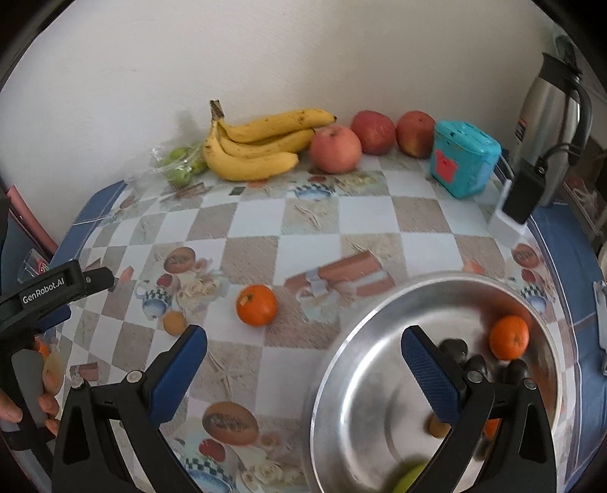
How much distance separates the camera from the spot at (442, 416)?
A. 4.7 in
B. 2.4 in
B
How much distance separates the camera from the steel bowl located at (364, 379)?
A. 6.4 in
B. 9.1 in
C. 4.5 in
A
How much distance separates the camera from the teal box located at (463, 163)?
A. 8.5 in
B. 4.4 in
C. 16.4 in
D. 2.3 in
A
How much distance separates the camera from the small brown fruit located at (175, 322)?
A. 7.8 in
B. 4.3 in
A
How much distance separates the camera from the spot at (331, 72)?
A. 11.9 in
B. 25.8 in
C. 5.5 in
A
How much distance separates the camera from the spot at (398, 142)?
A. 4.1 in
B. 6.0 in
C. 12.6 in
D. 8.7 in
C
